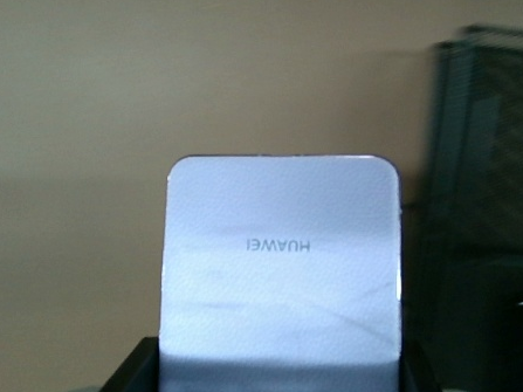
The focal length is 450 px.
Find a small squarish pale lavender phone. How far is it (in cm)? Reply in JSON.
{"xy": [281, 335], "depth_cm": 14.3}
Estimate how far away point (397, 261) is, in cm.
14.7
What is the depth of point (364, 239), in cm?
14.8
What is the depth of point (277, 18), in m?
0.36
